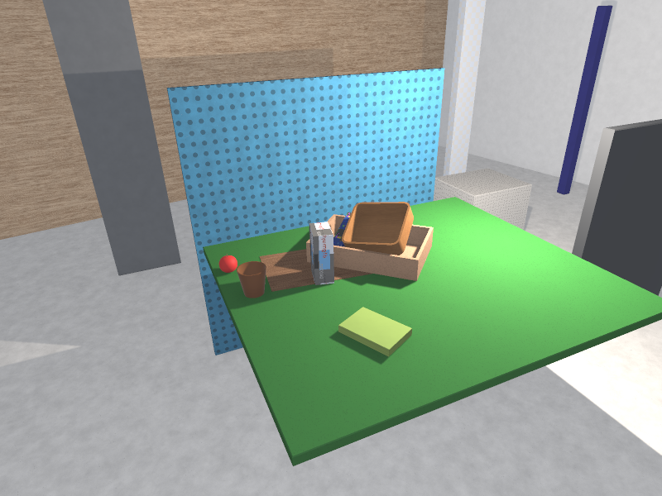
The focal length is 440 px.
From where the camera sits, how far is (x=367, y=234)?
153.9 centimetres

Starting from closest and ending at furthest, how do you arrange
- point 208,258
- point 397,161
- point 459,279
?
point 459,279
point 208,258
point 397,161

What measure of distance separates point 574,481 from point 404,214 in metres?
1.059

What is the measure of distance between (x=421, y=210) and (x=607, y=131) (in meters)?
0.751

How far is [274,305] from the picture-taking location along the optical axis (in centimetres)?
130.4

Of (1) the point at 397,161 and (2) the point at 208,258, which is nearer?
(2) the point at 208,258

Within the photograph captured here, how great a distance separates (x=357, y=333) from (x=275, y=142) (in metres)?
0.963

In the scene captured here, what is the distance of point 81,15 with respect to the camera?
86.04 inches

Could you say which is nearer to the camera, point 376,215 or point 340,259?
point 340,259

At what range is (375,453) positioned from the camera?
5.253 feet

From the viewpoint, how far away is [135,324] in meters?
2.330

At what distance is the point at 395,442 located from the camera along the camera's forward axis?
164.0 cm

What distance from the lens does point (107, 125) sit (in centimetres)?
242.5

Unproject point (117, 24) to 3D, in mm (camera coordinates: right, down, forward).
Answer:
(-1086, -1136, 2259)

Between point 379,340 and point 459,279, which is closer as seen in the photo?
point 379,340

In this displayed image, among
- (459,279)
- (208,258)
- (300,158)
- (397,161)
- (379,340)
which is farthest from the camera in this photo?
(397,161)

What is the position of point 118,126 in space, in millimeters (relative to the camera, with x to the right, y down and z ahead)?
(-1168, -671, 2448)

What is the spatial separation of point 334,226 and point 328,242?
0.379 m

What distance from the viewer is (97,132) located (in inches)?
95.21

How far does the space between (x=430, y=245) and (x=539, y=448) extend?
32.69 inches

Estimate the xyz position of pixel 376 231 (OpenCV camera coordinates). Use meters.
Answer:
(0.155, -0.058, 1.534)

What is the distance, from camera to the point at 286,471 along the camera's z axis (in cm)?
154.4

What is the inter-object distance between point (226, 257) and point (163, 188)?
1.444 meters
